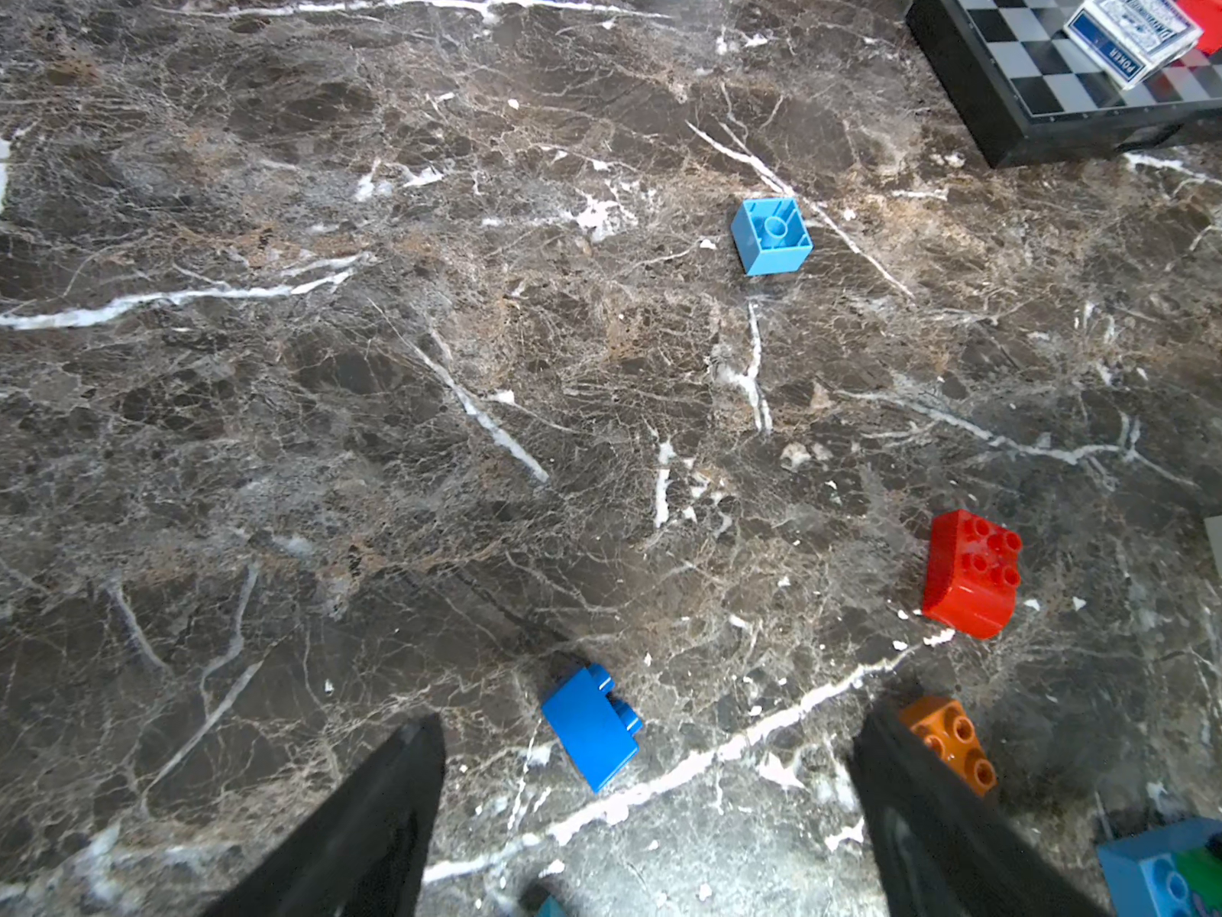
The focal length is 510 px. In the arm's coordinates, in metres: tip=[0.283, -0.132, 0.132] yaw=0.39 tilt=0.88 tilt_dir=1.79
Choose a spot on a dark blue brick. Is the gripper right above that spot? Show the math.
Dark blue brick: at (592, 729)
Where the gripper would land: (589, 706)
Gap right in the picture ≈ 0.001 m
Gap up in the picture ≈ -0.006 m
Picture right, in the arm's axes = (cos(yaw), sin(yaw)) = (cos(0.39), sin(0.39)) = (0.925, 0.380)
Picture up, in the arm's axes = (-sin(yaw), cos(yaw)) = (-0.380, 0.925)
Move = gap right × picture right + gap up × picture up = 0.001 × (0.925, 0.380) + (-0.006) × (-0.380, 0.925) = (0.003, -0.005) m
New position = tip + move = (0.283, -0.132) + (0.003, -0.005) = (0.286, -0.137) m
Distance to move = √(0.003² + (-0.005)²) = 0.006 m
Lined up (within 0.02 m)? 0.006 < 0.02, so yes
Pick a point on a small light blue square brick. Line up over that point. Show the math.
Small light blue square brick: at (772, 234)
Where the gripper would land: (589, 706)
Gap right in the picture ≈ 0.089 m
Gap up in the picture ≈ 0.211 m
Picture right, in the arm's axes = (cos(yaw), sin(yaw)) = (cos(0.39), sin(0.39)) = (0.925, 0.380)
Picture up, in the arm's axes = (-sin(yaw), cos(yaw)) = (-0.380, 0.925)
Move = gap right × picture right + gap up × picture up = 0.089 × (0.925, 0.380) + 0.211 × (-0.380, 0.925) = (0.002, 0.229) m
New position = tip + move = (0.283, -0.132) + (0.002, 0.229) = (0.285, 0.097) m
Distance to move = √(0.002² + 0.229²) = 0.229 m
Lined up before moving (within 0.02 m)? 0.229 ≥ 0.02, so no
